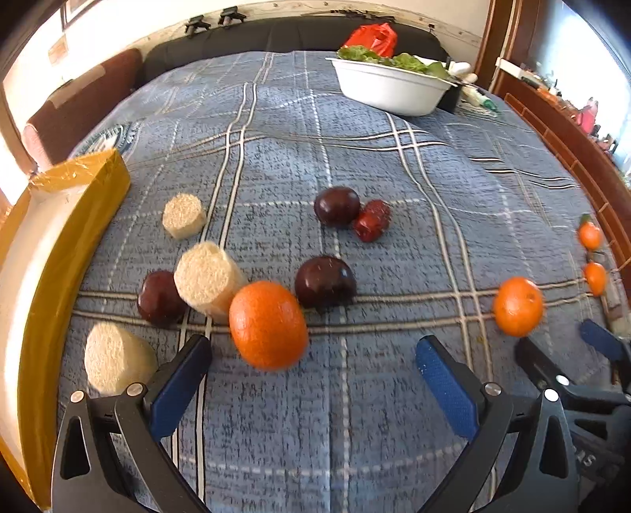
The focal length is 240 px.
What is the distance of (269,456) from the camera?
8.5cm

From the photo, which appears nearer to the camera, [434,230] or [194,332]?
[194,332]

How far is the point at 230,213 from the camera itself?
155mm

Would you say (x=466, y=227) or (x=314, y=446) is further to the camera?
(x=466, y=227)

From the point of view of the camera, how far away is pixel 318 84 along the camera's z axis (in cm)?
28.3

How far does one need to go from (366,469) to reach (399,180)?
184 millimetres

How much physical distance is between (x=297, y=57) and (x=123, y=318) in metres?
0.545

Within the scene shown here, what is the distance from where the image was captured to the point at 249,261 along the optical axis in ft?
0.449

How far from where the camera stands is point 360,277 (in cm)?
13.3

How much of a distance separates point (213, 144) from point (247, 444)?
231 mm

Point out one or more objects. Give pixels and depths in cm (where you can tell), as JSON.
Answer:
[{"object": "yellow box", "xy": [51, 252]}, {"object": "orange", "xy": [267, 324], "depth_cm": 8.4}, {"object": "red date", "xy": [371, 219], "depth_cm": 13.3}]

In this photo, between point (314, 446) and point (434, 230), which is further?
point (434, 230)

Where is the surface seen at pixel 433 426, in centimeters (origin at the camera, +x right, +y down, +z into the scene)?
(5.9, 8.0, 9.1)

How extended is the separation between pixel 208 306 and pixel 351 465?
0.321 ft

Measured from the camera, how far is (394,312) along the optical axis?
0.402 feet

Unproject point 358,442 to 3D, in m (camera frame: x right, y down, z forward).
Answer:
(0.020, 0.082, 0.089)

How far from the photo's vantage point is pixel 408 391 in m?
0.101

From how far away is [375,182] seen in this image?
0.165 metres
